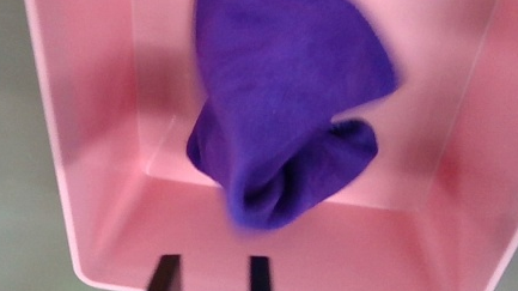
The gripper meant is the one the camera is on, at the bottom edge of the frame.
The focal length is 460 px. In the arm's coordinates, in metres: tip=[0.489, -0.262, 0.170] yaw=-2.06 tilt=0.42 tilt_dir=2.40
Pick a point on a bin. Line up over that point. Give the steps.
Bin: pixel (91, 222)
Going straight down, the gripper lands at: (246, 128)
Gap right in the image ≈ -0.098 m
Gap up in the image ≈ -0.068 m
Image right, in the arm's axes = (cos(yaw), sin(yaw)) = (cos(-2.06), sin(-2.06)) = (-0.470, -0.883)
Image up, in the arm's axes = (-sin(yaw), cos(yaw)) = (0.883, -0.470)
Move = gap right × image right + gap up × image up = -0.098 × (-0.470, -0.883) + (-0.068) × (0.883, -0.470) = (-0.014, 0.118) m
Goal = tip + move = (0.489, -0.262) + (-0.014, 0.118) = (0.475, -0.144) m
Length of the move = √((-0.014)² + 0.118²) = 0.119 m
Already lined up (within 0.02 m)? 0.119 ≥ 0.02, so no
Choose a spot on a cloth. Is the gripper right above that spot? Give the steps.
Cloth: pixel (281, 101)
Going straight down, the gripper lands at: (246, 128)
Gap right in the image ≈ 0.019 m
Gap up in the image ≈ 0.013 m
Image right, in the arm's axes = (cos(yaw), sin(yaw)) = (cos(-2.06), sin(-2.06)) = (-0.470, -0.883)
Image up, in the arm's axes = (-sin(yaw), cos(yaw)) = (0.883, -0.470)
Move = gap right × image right + gap up × image up = 0.019 × (-0.470, -0.883) + 0.013 × (0.883, -0.470) = (0.003, -0.023) m
Goal = tip + move = (0.489, -0.262) + (0.003, -0.023) = (0.492, -0.285) m
Length of the move = √(0.003² + (-0.023)²) = 0.023 m
Lined up (within 0.02 m)? 0.023 ≥ 0.02, so no
